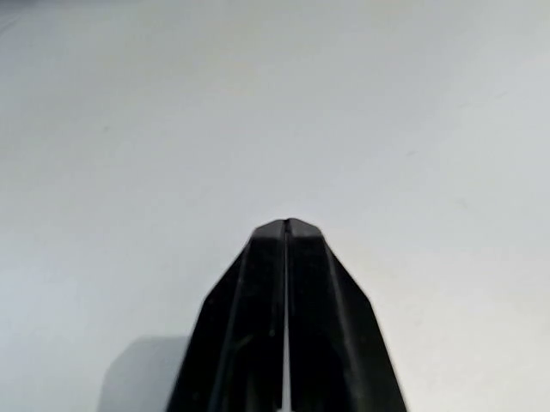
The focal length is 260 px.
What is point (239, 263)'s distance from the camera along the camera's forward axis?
0.071m

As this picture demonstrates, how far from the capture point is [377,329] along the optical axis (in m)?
0.060

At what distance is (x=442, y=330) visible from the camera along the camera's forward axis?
91mm

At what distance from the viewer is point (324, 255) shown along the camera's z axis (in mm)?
71

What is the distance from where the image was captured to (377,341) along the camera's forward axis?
0.194 feet

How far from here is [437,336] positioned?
90mm

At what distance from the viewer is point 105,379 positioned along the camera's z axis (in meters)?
0.088

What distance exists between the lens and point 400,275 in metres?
0.102
